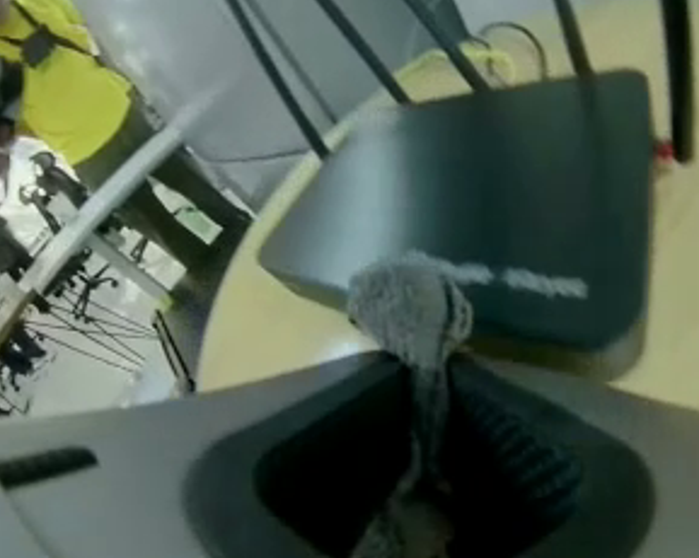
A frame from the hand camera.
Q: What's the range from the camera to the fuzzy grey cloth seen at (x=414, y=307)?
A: The camera is separated from the fuzzy grey cloth seen at (x=414, y=307) by 4.3 inches.
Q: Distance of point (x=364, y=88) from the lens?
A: Point (x=364, y=88) sits 22.1 inches from the camera.
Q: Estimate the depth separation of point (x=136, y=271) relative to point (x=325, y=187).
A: Depth-wise, point (x=136, y=271) exceeds point (x=325, y=187) by 39.1 inches.
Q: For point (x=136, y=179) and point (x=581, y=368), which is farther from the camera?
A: Seen from the camera, of point (x=136, y=179) and point (x=581, y=368) the further one is point (x=136, y=179).
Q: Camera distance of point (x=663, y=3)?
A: The distance between the camera and point (x=663, y=3) comes out to 3.1 inches.
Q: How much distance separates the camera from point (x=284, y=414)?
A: The range from the camera to point (x=284, y=414) is 3.1 inches.
